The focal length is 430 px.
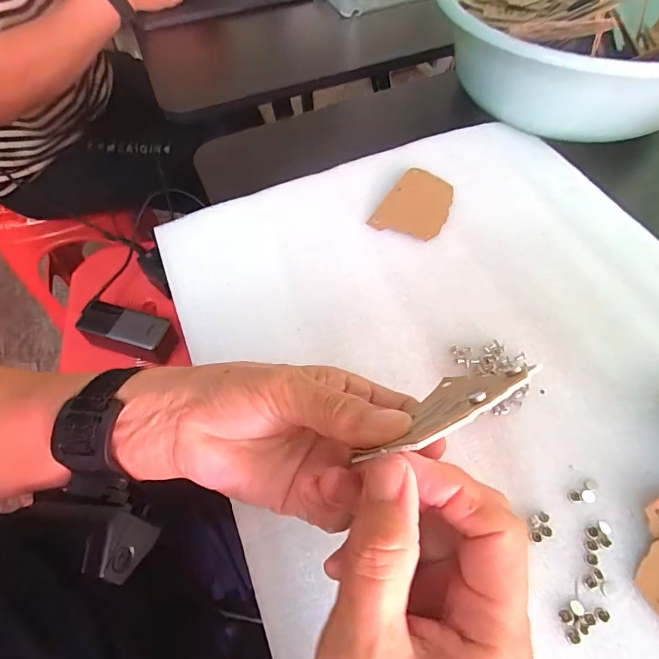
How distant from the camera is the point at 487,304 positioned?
31.4 centimetres

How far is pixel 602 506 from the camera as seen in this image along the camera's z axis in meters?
0.241

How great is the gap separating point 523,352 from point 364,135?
0.334 m

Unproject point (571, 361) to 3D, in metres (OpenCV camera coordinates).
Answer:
(0.165, 0.022, 0.290)

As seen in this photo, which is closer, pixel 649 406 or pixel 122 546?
pixel 122 546

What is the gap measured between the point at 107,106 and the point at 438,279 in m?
0.779

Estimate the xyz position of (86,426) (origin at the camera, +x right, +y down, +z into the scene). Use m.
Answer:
(-0.122, 0.049, 0.214)

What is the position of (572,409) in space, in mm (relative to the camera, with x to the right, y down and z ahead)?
(158, 52, 275)

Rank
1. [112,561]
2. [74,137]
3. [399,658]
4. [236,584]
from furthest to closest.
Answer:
[74,137], [236,584], [112,561], [399,658]

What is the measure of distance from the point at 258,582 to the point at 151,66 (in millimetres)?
716

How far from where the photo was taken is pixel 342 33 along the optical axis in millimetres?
610

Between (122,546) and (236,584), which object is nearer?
(122,546)

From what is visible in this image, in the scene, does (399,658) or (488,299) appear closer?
(399,658)

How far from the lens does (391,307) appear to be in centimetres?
31.7

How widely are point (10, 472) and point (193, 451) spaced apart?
11.5cm

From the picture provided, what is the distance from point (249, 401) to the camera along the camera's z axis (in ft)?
0.639

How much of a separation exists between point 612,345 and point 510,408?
0.306 ft

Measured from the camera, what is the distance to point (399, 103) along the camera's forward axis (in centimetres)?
48.5

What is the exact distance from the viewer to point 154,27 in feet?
2.017

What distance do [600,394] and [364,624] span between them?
0.231 meters

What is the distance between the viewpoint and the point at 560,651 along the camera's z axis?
8.16 inches

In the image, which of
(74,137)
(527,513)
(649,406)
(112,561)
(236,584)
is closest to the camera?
(112,561)

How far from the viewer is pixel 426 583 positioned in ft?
0.561
